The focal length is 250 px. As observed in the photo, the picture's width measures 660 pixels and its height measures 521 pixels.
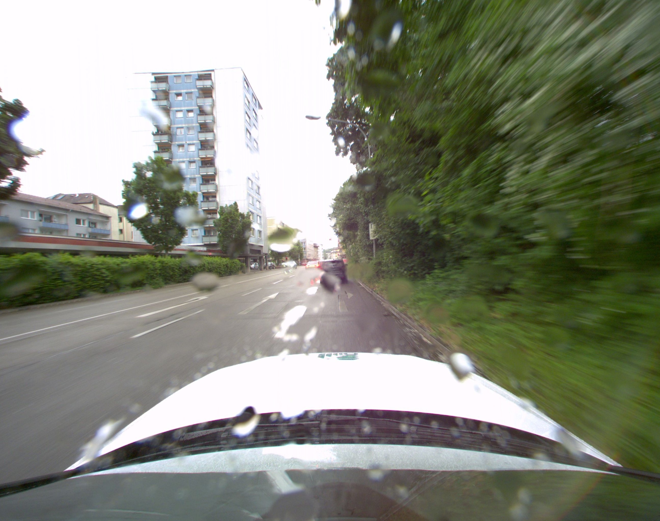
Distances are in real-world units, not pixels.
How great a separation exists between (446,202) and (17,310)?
16.6 m

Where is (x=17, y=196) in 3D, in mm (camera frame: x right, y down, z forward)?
(-14245, -2775, 11086)

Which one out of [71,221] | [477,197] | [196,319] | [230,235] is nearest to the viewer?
[477,197]

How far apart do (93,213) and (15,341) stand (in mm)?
59513

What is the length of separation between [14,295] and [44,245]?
5.16 m

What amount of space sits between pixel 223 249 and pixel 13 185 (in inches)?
980

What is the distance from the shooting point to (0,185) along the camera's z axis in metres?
9.99

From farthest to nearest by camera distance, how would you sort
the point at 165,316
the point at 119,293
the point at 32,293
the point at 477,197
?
the point at 119,293
the point at 32,293
the point at 165,316
the point at 477,197

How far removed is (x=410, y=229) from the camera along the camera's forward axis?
24.4 feet

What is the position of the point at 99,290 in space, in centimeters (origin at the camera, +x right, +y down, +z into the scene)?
(-1397, 183, 1467)

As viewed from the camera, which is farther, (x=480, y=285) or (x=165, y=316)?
(x=165, y=316)

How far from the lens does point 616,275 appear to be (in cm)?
214

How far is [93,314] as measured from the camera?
313 inches

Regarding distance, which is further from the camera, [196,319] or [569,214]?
[196,319]

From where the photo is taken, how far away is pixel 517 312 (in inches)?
121

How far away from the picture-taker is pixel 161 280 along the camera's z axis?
1959 cm

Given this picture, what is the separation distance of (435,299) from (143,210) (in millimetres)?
27464

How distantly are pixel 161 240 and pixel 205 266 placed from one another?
16.3ft

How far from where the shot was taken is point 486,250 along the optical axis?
3796mm

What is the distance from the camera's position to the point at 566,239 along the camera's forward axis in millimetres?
2430

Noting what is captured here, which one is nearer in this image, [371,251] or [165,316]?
[165,316]

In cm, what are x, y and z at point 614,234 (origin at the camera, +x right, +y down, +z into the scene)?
(243, -21, 214)

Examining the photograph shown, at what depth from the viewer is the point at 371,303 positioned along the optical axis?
27.9 ft
